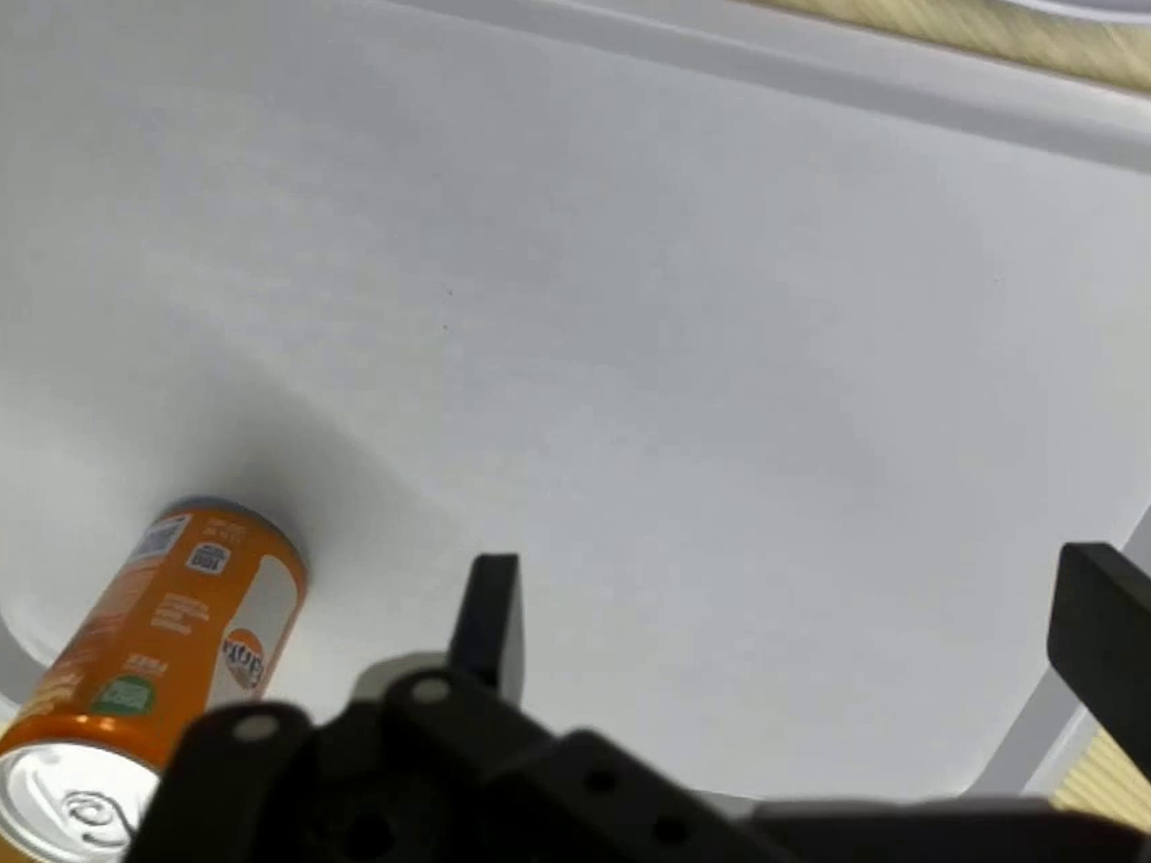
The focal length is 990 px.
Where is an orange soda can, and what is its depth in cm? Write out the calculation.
Position in the image: (160, 625)
Edges: (31, 859), (267, 521)
Span in the image = sqrt((267 - 31)^2 + (859 - 521)^2) = 412 px
Actual span: about 11.6 cm
Distance from the camera = focal length * actual span / span in the image = 990 * 11.6 / 412 = 27.9 cm
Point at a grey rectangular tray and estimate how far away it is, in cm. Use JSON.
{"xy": [607, 338], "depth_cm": 29.2}
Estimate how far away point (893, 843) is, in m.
0.093
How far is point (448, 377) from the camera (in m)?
0.302
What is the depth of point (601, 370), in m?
0.298
